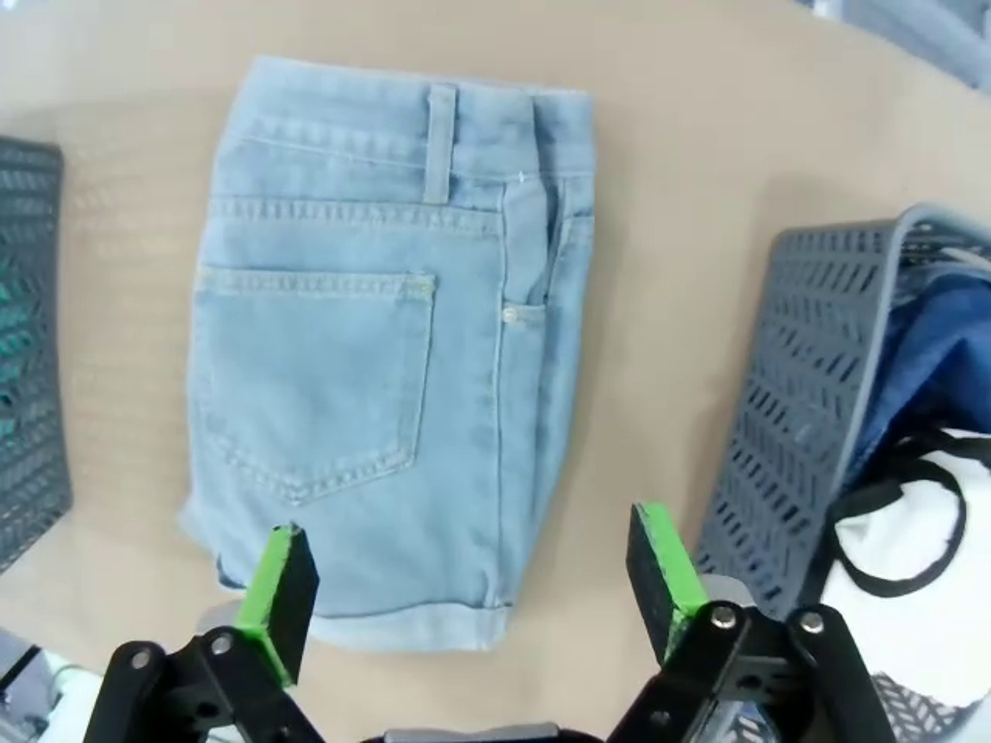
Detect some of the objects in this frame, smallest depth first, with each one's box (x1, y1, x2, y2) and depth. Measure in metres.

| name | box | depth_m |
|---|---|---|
| blue cloth | [849, 272, 991, 480] | 0.181 |
| gray plastic basket | [695, 204, 991, 741] | 0.218 |
| folded light blue jeans | [181, 59, 595, 652] | 0.277 |
| gray plastic basket | [0, 138, 71, 571] | 0.296 |

